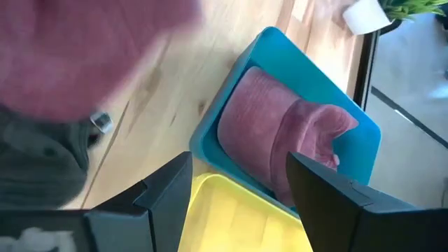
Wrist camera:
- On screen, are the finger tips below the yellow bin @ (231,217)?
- no
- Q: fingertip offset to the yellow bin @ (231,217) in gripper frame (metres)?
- 0.000m left, 0.165m down and 0.147m forward
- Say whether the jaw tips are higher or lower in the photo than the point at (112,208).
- higher
